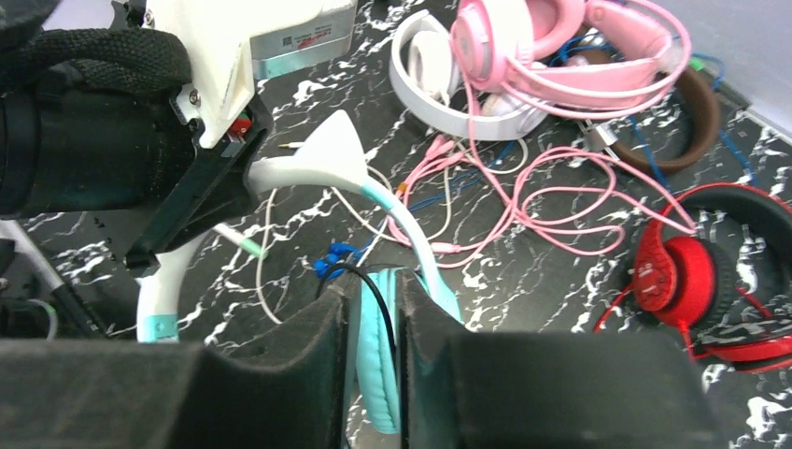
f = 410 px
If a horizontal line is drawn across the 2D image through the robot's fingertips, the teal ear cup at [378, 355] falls below it.
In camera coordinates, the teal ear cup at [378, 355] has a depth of 0.194m.
